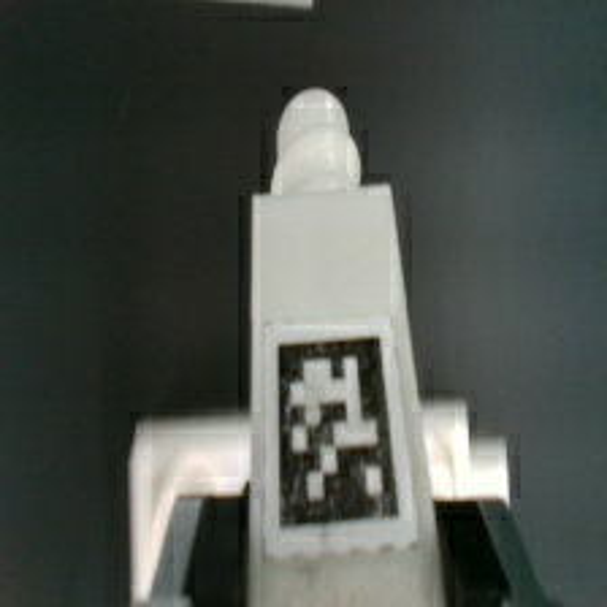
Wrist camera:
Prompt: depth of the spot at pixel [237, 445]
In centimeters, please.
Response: 24.5 cm

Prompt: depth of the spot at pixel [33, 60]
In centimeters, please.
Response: 23.7 cm

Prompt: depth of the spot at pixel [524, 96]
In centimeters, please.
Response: 27.6 cm

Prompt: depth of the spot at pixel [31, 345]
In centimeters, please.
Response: 23.3 cm

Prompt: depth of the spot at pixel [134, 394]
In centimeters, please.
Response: 24.0 cm

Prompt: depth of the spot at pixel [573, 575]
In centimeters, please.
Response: 27.4 cm

